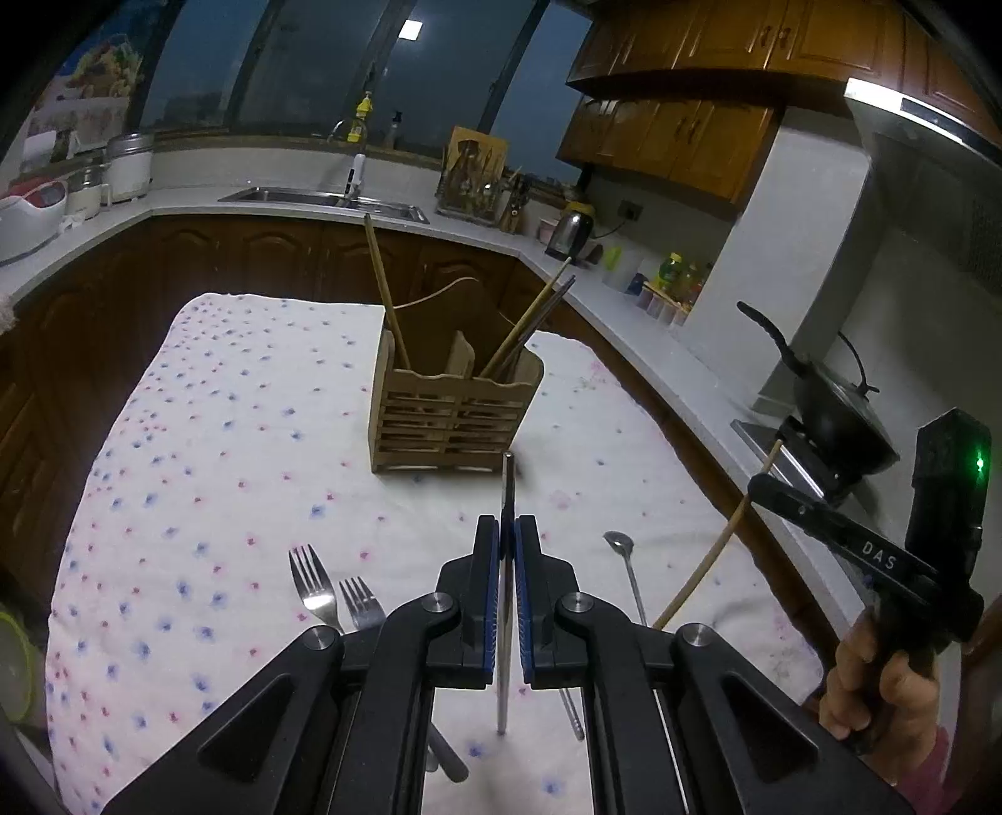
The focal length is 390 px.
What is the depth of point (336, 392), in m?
0.440
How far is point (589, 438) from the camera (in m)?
0.550
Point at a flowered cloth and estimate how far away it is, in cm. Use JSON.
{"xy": [235, 456], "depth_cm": 31.1}
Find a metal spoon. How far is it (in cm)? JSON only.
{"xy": [620, 541], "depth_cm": 40.1}
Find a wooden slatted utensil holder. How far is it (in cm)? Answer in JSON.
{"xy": [433, 414], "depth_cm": 35.0}
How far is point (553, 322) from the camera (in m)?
1.135
